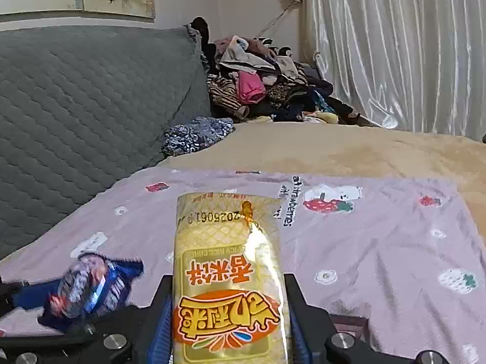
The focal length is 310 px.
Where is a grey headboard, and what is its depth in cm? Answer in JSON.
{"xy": [52, 113], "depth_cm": 77.5}
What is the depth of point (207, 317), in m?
0.094
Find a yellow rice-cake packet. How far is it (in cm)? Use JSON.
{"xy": [231, 322], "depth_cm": 9.3}
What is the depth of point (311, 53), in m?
2.201
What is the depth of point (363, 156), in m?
1.010
